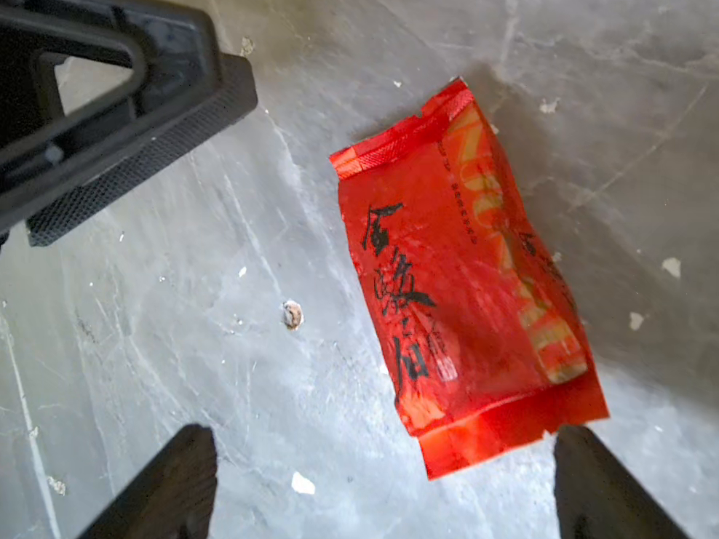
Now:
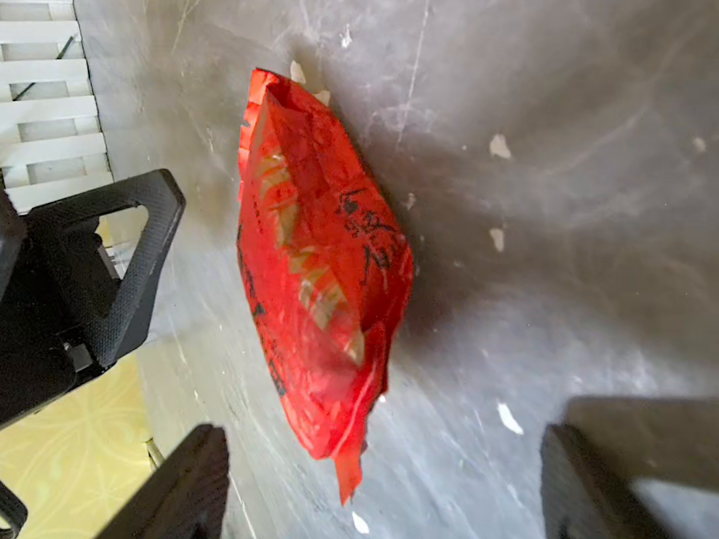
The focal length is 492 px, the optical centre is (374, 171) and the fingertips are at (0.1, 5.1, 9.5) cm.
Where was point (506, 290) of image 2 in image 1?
[623, 356]
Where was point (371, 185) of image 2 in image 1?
[532, 231]
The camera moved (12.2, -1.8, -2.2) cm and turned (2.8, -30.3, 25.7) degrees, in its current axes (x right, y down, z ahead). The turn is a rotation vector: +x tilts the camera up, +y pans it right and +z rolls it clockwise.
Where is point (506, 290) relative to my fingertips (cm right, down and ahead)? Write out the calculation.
Match in image 1: (623, 356)
Lens distortion: small
With the camera's turn undone = (623, 356) rotated by (-2.8, 30.3, -25.7) degrees = (1280, 219)
Shift in x = 1280 - 506 = 774 px
Pixels from centre = 1280 - 374 = 906 px
Depth = (focal length * move right - pixels from centre * move ahead) / shift = (492 * 12.2 - 906 * (-2.2)) / 774 = (6002.4 - (-1993.2)) / 774 = 7995.6 / 774 = 10.3 cm
Right of the camera ≈ 2.7 cm
Down from the camera ≈ 2.3 cm
From the fingertips = (right, down, depth) - fingertips = (2.7, 2.3, 10.3) - (0.1, 5.1, 9.5) = (2.6, -2.8, 0.8) cm
Would closing now pinch that exact spot? no
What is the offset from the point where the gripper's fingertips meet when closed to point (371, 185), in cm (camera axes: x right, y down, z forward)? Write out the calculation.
Match in image 1: (532, 231)
Lens distortion: small
With the camera's turn undone = (532, 231) rotated by (-2.8, 30.3, -25.7) degrees = (938, 103)
Shift in x = 938 - 371 = 567 px
Pixels from centre = 938 - 374 = 564 px
Depth = (focal length * move right - pixels from centre * move ahead) / shift = (492 * 12.2 - 564 * (-2.2)) / 567 = (6002.4 - (-1240.8)) / 567 = 7243.2 / 567 = 12.8 cm
Right of the camera = (x - centre x) * depth / focal length = (371 - 374) * 12.8 / 492 = -0.1 cm
Down from the camera = (y - centre y) * depth / focal length = (185 - 171) * 12.8 / 492 = 0.4 cm
From the fingertips = (right, down, depth) - fingertips = (-0.1, 0.4, 12.8) - (0.1, 5.1, 9.5) = (-0.2, -4.7, 3.3) cm
Would closing now pinch that exact spot? no
